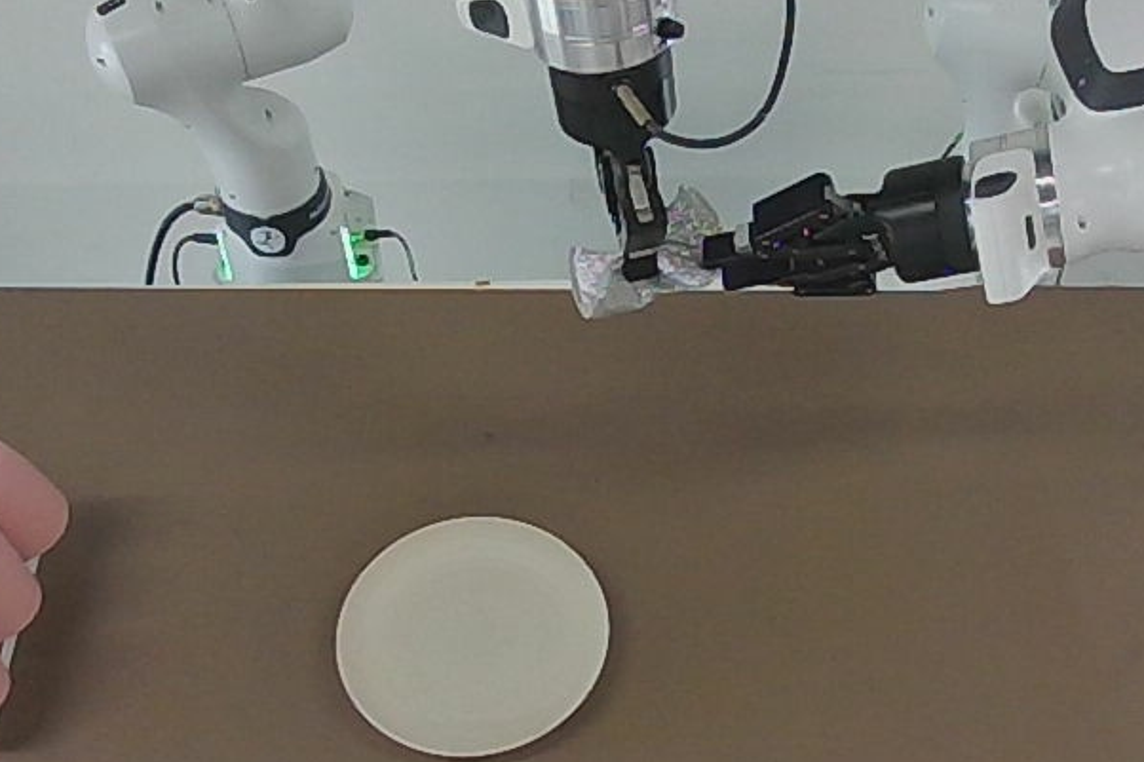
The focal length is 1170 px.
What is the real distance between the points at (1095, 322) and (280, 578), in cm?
85.8
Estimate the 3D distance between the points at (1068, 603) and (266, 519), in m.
0.723
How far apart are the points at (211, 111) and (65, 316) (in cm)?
26.6
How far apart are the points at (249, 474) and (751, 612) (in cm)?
48.6
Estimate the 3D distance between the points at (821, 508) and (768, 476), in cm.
6.0
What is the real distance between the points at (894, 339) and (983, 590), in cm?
30.7
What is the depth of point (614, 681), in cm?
97.1
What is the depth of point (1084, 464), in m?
1.113
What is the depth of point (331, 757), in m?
0.931
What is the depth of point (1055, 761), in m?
0.942
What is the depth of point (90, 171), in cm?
184.6
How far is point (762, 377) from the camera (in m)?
1.175
